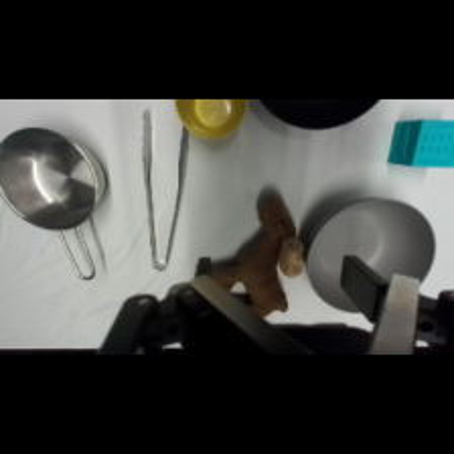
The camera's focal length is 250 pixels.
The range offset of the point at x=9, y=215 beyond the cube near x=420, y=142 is 87mm.
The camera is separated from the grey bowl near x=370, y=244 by 390mm.
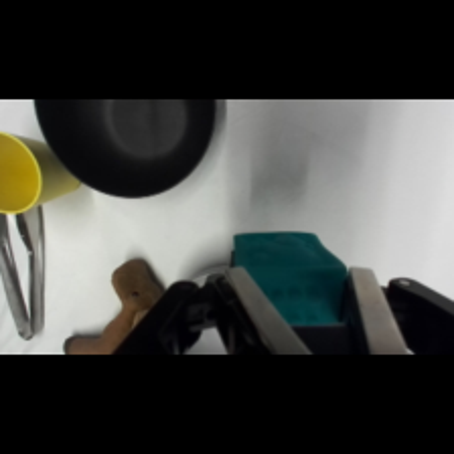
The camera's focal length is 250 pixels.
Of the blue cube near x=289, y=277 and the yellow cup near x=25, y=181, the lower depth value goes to the blue cube.
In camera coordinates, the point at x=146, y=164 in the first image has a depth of 359mm.
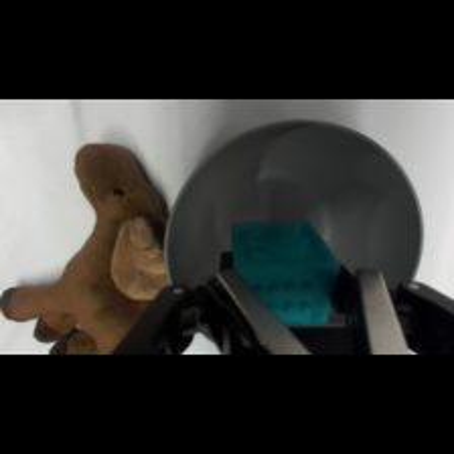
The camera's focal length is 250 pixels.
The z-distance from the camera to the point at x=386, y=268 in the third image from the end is 385mm.
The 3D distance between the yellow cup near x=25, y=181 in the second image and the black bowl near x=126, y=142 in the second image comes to 129mm.
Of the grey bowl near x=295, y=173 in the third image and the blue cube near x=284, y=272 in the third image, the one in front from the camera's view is the blue cube.
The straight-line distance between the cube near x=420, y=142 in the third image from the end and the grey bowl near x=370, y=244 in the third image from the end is 158mm.
